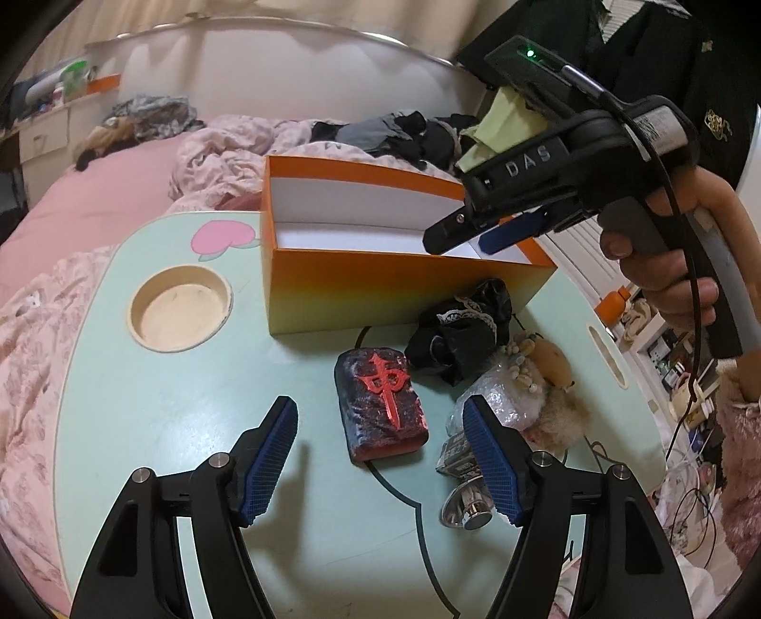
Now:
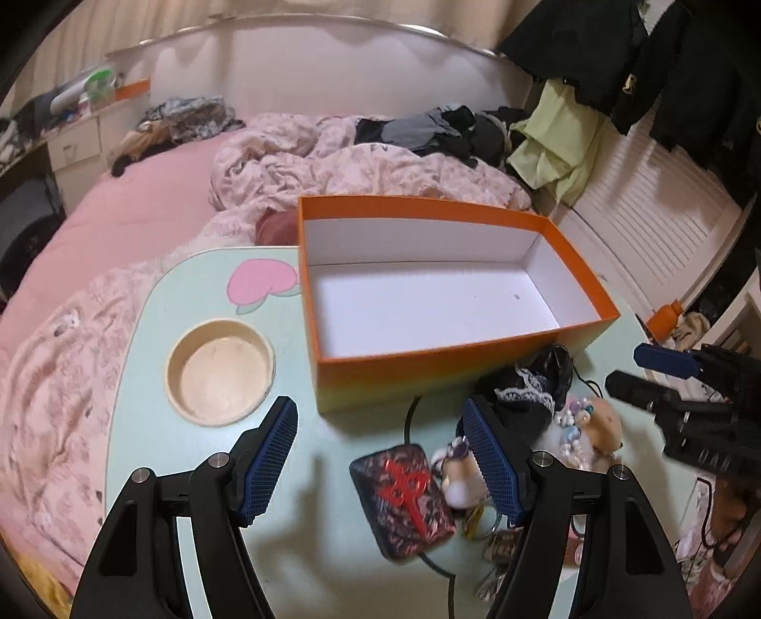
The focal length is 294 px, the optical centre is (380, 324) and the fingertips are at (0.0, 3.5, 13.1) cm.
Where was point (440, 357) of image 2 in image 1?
[385, 278]
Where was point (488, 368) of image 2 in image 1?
[430, 297]
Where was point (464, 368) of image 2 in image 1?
[408, 298]
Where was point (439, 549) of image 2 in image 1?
[408, 467]
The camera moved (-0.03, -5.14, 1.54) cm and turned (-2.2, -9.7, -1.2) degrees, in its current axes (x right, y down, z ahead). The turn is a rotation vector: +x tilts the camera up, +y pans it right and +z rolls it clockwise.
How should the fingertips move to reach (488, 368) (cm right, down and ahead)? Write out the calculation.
Match in image 1: (430, 297)
Lens distortion: small
Corrected for the turn = (430, 297) rotated by (2.2, 9.7, 1.2) degrees = (484, 286)
Disparity in y = 286 − 368 = -82 px
Pixels from centre = 286 − 324 = -38 px
Depth = (focal length × move down − pixels from centre × move ahead) / disparity = (294 × (-5.14) − (-38) × 1.54) / (-82) = (-1511.16 − (-58.52)) / (-82) = -1452.64 / (-82) = 17.7 cm
Right of the camera ≈ 6.9 cm
Down from the camera ≈ 2.8 cm
From the fingertips = (right, down, depth) − fingertips = (6.9, 2.8, 17.7) − (0.0, 3.5, 13.1) = (6.9, -0.7, 4.6) cm
Is that point where the fingertips would close? no
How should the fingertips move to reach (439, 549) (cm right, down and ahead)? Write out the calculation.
Match in image 1: (408, 467)
Lens distortion: too large to triangulate
Estimated depth ≈ 12.5 cm
Right of the camera ≈ 3.3 cm
Down from the camera ≈ 12.4 cm
From the fingertips = (right, down, depth) − fingertips = (3.3, 12.4, 12.5) − (0.0, 3.5, 13.1) = (3.3, 8.9, -0.6) cm
Is that point where the fingertips would close? no
